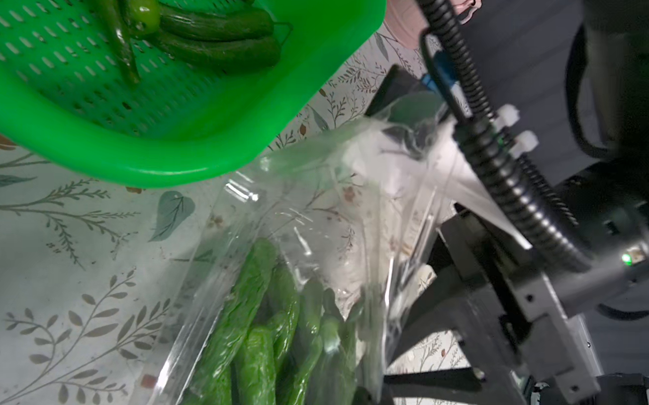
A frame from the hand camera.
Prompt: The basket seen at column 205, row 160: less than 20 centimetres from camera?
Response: yes

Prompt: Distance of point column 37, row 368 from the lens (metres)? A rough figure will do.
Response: approx. 0.17 metres

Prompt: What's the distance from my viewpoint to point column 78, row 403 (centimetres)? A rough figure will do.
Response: approx. 17 centimetres

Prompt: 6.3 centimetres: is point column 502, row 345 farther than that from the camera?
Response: yes

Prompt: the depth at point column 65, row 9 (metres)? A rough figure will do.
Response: approx. 0.22 metres

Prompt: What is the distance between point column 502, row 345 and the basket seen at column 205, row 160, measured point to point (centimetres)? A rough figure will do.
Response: approx. 14 centimetres

